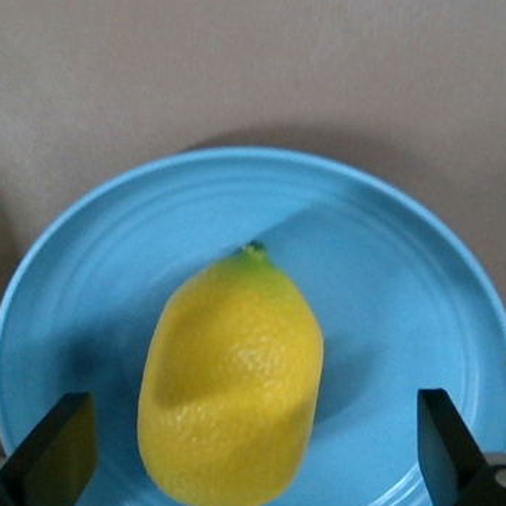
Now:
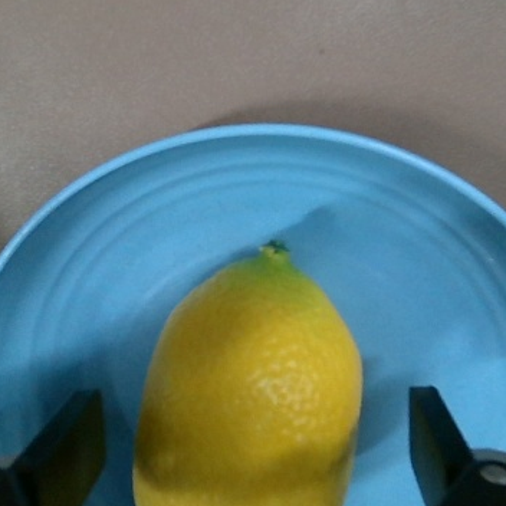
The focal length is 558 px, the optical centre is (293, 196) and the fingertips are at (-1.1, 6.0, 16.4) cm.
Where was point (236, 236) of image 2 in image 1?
[224, 235]
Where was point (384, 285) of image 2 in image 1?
[346, 277]
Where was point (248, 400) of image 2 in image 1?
[229, 365]
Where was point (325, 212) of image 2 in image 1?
[298, 217]
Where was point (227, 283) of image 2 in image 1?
[215, 275]
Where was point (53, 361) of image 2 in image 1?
[72, 333]
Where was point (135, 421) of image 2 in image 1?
[139, 384]
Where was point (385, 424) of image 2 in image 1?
[347, 393]
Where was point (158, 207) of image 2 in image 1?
[159, 211]
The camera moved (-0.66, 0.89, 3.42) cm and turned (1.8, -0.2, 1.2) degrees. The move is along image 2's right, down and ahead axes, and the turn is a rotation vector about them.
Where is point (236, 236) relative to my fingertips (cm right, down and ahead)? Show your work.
Match in image 1: (224, 235)
Lens distortion: small
Without the rotation = (224, 235) rotated by (-1.8, 0.2, -1.2) degrees = (227, 254)
Disparity in y = 254 - 236 = 18 px
Pixels from centre = 254 - 196 = 58 px
Depth = (focal length × move down - pixels from centre × move ahead) / disparity = (558 × 0.89 - 58 × 3.42) / 18 = (496.62 - 198.36) / 18 = 298.26 / 18 = 16.6 cm
Right of the camera = (x - centre x) × depth / focal length = (236 - 293) × 16.6 / 558 = -1.7 cm
Down from the camera = (y - centre y) × depth / focal length = (236 - 196) × 16.6 / 558 = 1.2 cm
Offset = (right, down, depth) - fingertips = (-1.7, 1.2, 16.6) - (-1.1, 6.0, 16.4) = (-0.6, -4.8, 0.2) cm
Between the fingers? no
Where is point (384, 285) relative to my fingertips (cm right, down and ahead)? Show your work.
Match in image 1: (346, 277)
Lens distortion: small
Without the rotation = (346, 277) rotated by (-1.8, 0.2, -1.2) degrees = (350, 294)
Disparity in x = 350 - 384 = -34 px
Pixels from centre = 350 - 293 = 57 px
Depth = (focal length × move right - pixels from centre × move ahead) / disparity = (558 × (-0.66) - 57 × 3.42) / (-34) = (-368.28 - 194.94) / (-34) = -563.22 / (-34) = 16.6 cm
Right of the camera = (x - centre x) × depth / focal length = (384 - 293) × 16.6 / 558 = 2.7 cm
Down from the camera = (y - centre y) × depth / focal length = (285 - 196) × 16.6 / 558 = 2.6 cm
Offset = (right, down, depth) - fingertips = (2.7, 2.6, 16.6) - (-1.1, 6.0, 16.4) = (3.8, -3.4, 0.2) cm
Between the fingers? no
